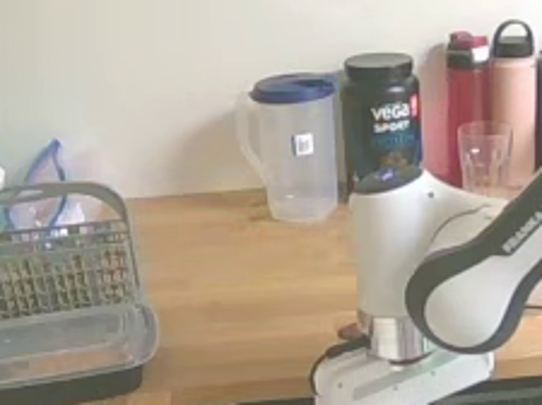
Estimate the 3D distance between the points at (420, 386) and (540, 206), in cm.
29.4
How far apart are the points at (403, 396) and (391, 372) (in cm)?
3.3
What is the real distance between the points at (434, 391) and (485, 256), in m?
0.26
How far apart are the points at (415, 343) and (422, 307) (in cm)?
12.4
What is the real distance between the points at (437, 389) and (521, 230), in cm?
28.1
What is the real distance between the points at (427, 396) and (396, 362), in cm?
6.6
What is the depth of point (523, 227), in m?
0.77
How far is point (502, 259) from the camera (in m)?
0.78
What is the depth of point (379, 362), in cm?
94.5
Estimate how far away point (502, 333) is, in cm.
80.6
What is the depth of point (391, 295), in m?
0.91
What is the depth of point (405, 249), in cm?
88.9
